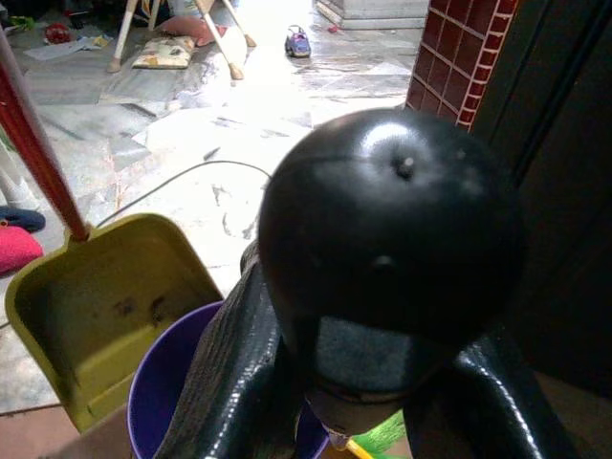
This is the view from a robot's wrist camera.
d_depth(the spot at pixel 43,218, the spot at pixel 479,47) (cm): 61
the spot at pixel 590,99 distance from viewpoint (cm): 50
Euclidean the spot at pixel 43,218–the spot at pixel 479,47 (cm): 119
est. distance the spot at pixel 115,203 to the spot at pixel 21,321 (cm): 76
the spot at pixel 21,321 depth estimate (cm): 52
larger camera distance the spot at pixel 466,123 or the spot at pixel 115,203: spot at pixel 115,203
